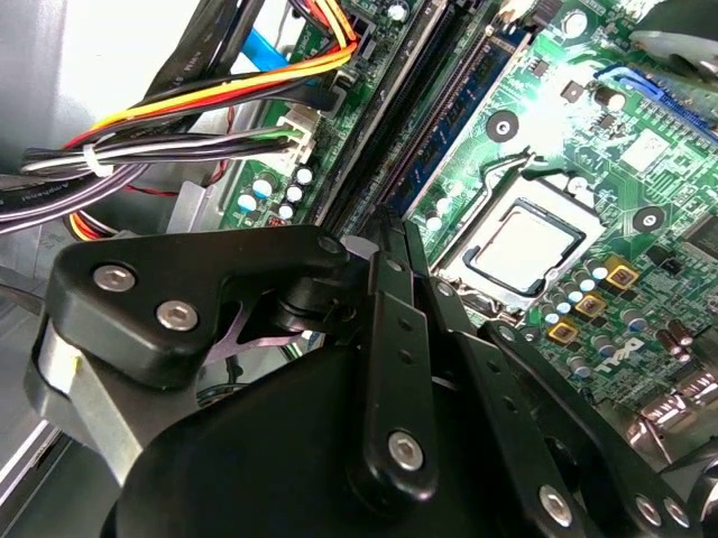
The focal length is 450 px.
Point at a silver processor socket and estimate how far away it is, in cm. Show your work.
Location: (536, 224)
Endpoints: (478, 293), (574, 178)
Apparent span = √((574 - 478)² + (293 - 178)²) = 150 px
True span ≈ 6.2 cm
Depth = focal length × true span / apparent span = 450 × 6.2 / 150 = 18.6 cm
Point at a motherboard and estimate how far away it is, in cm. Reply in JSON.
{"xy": [546, 154], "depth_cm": 17.0}
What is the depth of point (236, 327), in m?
0.10
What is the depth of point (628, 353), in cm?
22.0
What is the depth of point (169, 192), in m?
0.20
